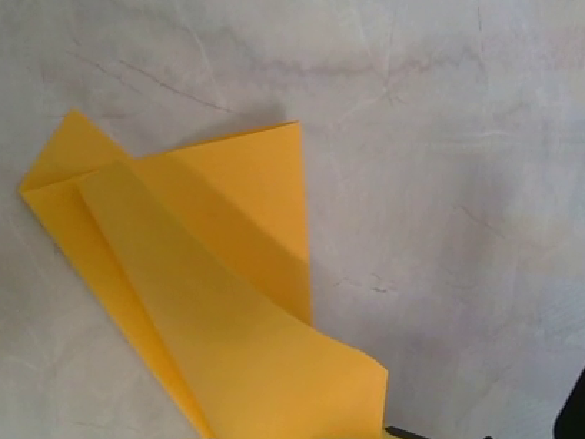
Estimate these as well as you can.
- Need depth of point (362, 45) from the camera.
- Roughly 0.177 m.
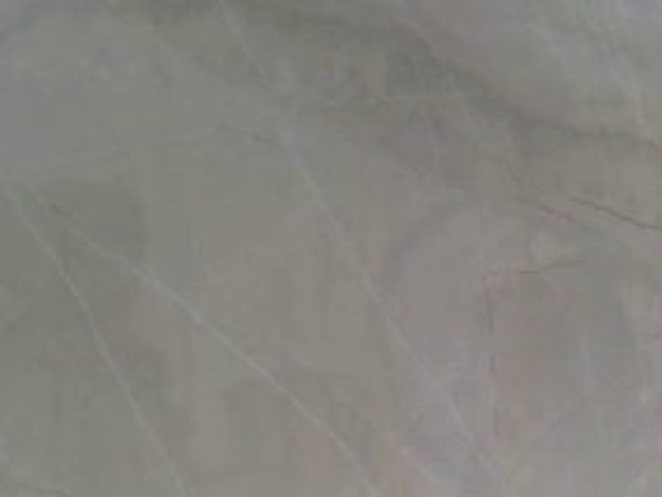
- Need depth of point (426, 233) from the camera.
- Roughly 0.146 m.
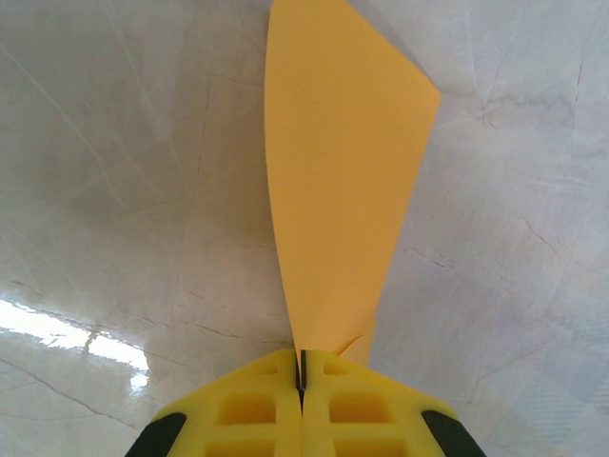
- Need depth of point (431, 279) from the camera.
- Roughly 0.179 m.
